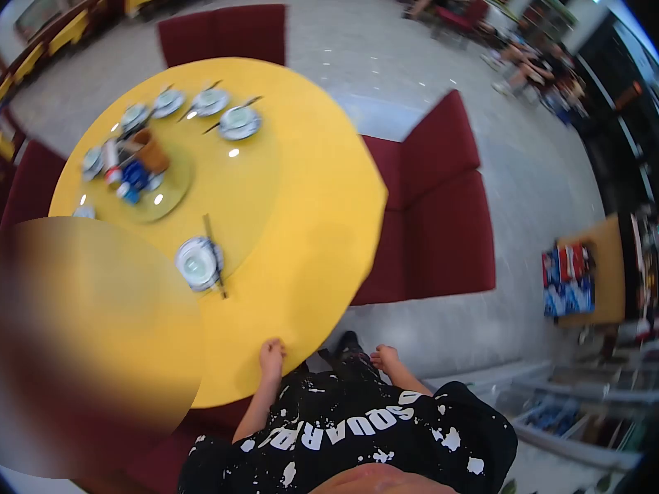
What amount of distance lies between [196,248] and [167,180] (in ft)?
1.209

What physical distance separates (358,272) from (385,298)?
14.63 inches

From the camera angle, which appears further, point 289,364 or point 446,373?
point 446,373

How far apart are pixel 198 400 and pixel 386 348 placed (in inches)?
25.39

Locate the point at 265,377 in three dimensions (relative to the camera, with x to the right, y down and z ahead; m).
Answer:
(-0.160, 0.333, 0.575)

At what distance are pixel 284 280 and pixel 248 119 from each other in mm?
569

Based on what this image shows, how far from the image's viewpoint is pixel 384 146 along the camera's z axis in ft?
4.450

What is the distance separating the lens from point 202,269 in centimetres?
64.5

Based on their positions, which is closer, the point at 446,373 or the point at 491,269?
the point at 491,269

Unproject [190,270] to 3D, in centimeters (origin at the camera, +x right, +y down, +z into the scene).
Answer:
(-39.1, 6.7, 63.9)

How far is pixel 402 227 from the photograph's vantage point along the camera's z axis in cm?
110.8

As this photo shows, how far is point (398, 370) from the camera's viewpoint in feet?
1.988

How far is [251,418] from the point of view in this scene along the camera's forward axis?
47.0cm

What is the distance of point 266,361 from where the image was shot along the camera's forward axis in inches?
24.01

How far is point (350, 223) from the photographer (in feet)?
2.658

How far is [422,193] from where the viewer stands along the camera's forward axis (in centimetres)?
93.2

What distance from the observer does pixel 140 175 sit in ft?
2.244

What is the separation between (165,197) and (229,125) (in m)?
3.741

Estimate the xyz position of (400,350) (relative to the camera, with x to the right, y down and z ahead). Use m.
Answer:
(0.475, 0.685, 1.548)

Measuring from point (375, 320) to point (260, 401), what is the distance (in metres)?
1.159
